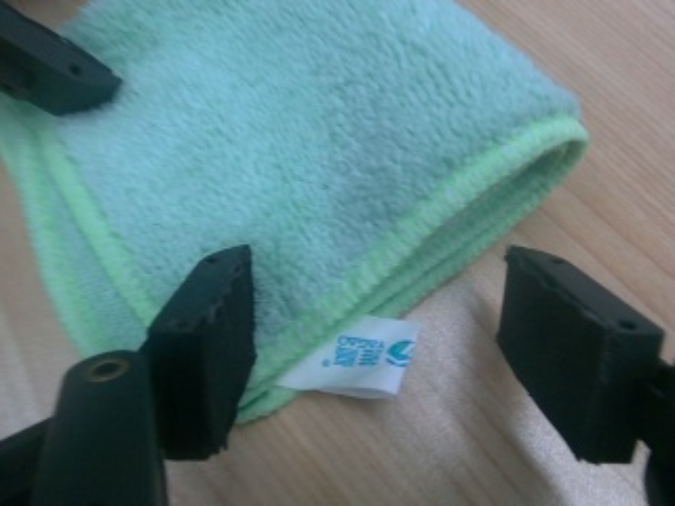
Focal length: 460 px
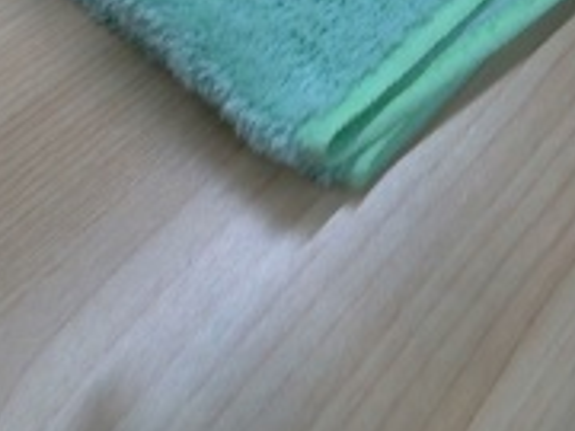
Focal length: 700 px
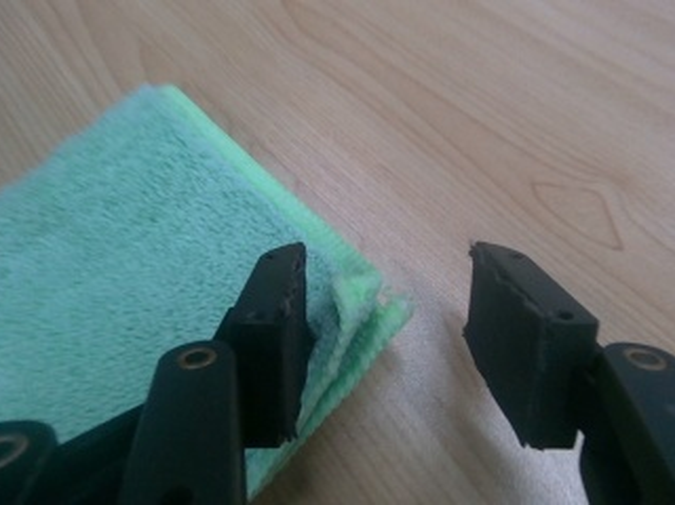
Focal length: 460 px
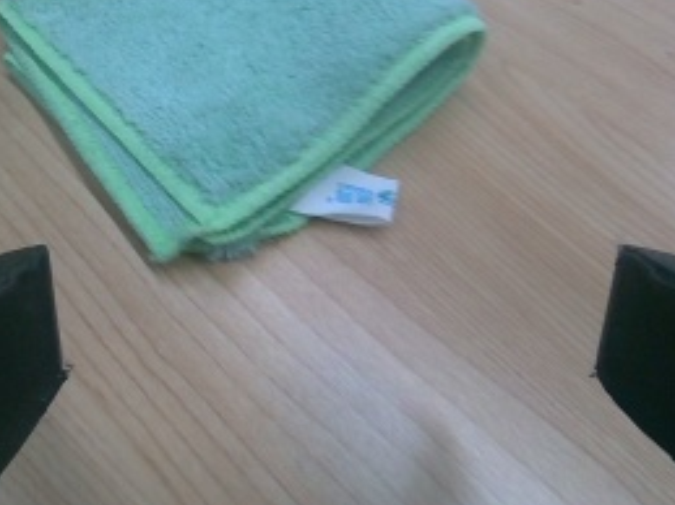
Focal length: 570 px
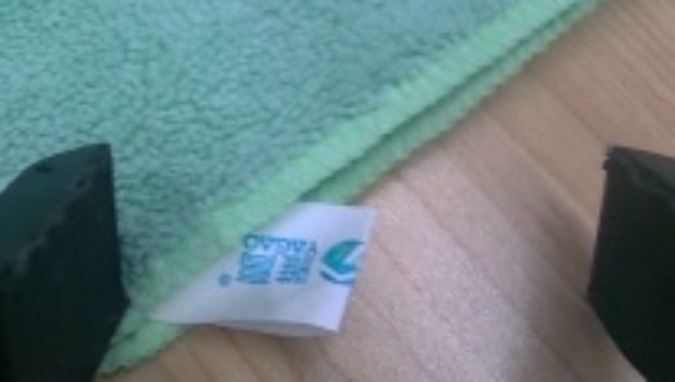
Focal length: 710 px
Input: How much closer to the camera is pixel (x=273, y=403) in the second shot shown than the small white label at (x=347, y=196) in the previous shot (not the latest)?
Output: 0.033 m
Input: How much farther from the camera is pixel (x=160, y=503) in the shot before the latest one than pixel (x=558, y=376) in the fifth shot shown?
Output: 0.029 m
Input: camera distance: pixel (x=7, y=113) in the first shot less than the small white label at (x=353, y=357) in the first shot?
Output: no
